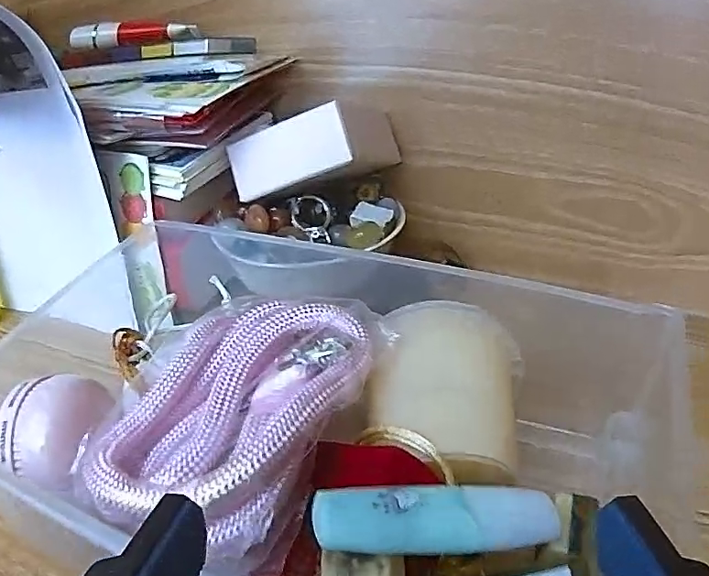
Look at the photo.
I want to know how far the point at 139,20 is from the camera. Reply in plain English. The depth is 0.356 m.
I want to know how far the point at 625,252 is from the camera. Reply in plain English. The depth is 0.319 m.
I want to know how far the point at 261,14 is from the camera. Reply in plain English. The depth is 0.328 m.
